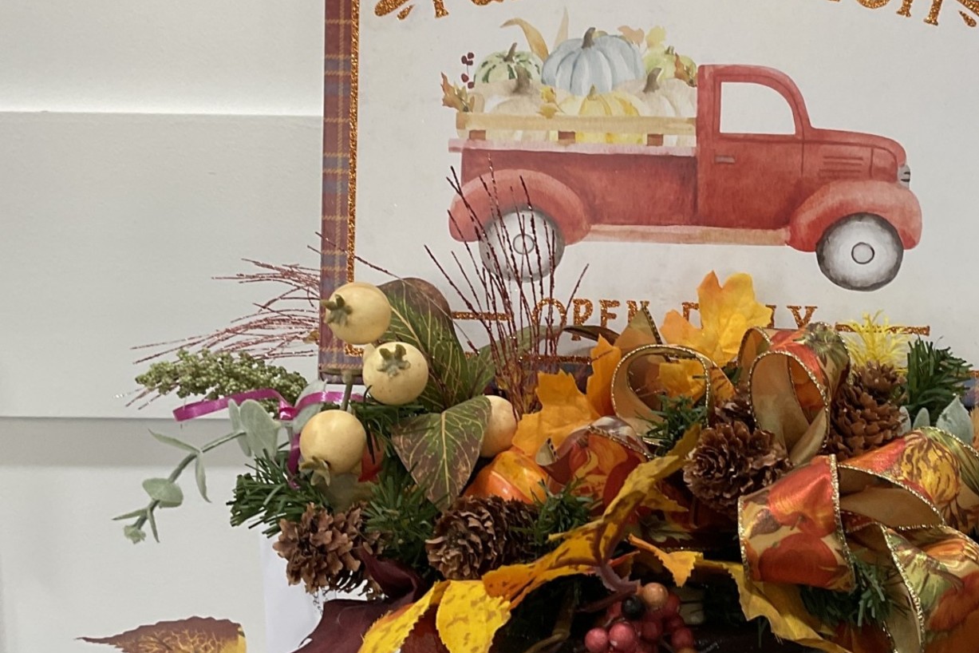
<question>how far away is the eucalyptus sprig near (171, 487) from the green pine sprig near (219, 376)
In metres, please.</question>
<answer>0.077 m</answer>
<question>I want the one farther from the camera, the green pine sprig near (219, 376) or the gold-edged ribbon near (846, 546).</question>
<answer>the green pine sprig</answer>
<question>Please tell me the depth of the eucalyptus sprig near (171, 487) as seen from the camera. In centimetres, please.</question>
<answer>65.6 cm</answer>
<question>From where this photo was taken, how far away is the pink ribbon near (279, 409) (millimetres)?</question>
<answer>725 mm</answer>
